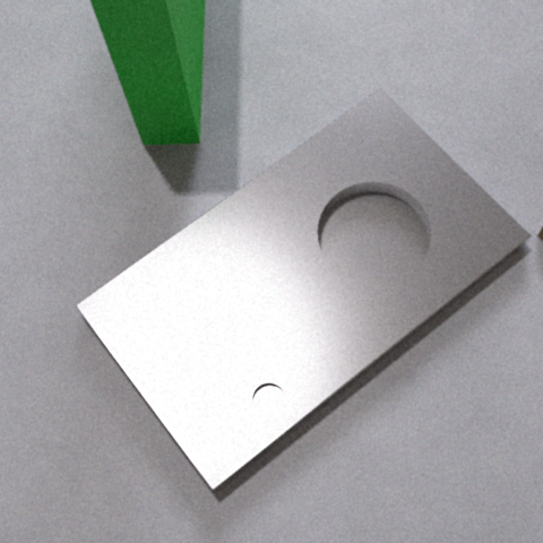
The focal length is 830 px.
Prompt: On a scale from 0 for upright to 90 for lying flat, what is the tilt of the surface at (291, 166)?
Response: Roughly 90 deg

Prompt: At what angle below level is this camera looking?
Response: Roughly 68 deg

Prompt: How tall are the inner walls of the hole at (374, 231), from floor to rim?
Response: Roughly 0.8 cm

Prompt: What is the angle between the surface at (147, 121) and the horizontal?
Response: Roughly 90 deg

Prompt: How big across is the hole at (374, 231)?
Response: Roughly 4.5 cm

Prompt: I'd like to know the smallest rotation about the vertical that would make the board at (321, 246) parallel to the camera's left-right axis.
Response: Roughly 38 deg

